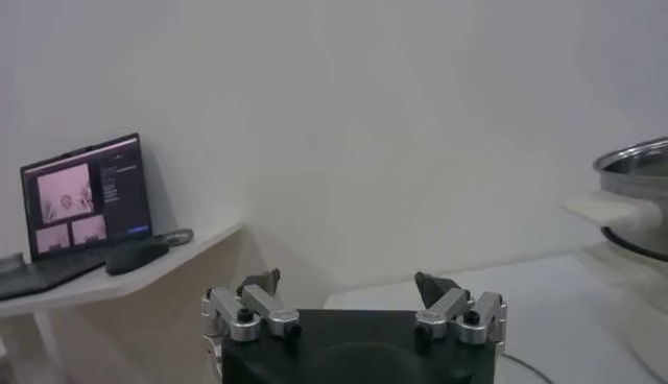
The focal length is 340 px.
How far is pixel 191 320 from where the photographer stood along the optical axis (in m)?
0.89

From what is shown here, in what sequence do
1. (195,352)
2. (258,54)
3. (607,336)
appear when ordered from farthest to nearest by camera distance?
(195,352) > (258,54) > (607,336)

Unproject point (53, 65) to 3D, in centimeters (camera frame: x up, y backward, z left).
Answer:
(31.9, -84.6, 70.3)

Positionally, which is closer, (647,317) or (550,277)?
(647,317)

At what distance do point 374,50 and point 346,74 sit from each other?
0.238 ft

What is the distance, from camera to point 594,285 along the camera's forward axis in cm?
53.8

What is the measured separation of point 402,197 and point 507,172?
211mm

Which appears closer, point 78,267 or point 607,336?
point 607,336

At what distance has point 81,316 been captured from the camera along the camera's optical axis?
0.96 metres

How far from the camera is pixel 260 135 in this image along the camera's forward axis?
0.76m

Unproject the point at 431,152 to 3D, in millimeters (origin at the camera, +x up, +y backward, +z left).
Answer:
(82, -696, -194)

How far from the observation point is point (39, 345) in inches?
32.55

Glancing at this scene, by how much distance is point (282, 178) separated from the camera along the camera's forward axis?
77.0 cm

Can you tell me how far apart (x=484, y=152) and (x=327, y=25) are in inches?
16.06

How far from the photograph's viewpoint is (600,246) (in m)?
0.36

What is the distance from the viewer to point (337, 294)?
0.77 m

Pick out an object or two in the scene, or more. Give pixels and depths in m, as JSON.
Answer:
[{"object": "laptop", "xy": [84, 205], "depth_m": 0.827}]

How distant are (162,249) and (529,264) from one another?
0.68 meters
